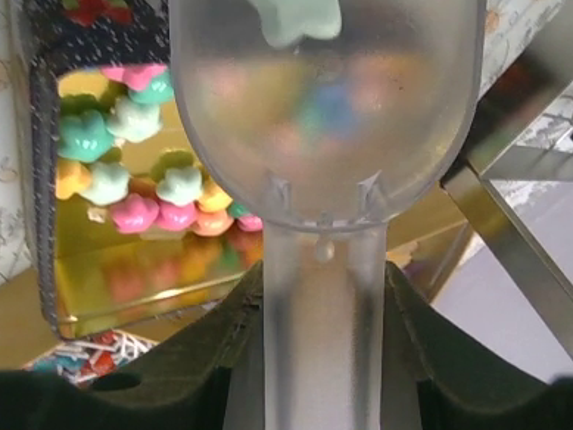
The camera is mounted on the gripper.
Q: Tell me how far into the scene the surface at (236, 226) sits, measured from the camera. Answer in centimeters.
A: Roughly 36.1 cm.
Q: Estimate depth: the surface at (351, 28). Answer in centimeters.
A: Roughly 9.3 cm.
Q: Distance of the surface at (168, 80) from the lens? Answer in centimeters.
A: Roughly 23.0 cm.
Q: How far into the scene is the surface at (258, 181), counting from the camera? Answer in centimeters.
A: Roughly 10.4 cm.
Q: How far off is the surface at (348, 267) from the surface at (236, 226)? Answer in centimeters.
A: Roughly 25.4 cm.
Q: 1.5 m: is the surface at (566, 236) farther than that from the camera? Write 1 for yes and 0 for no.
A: 0
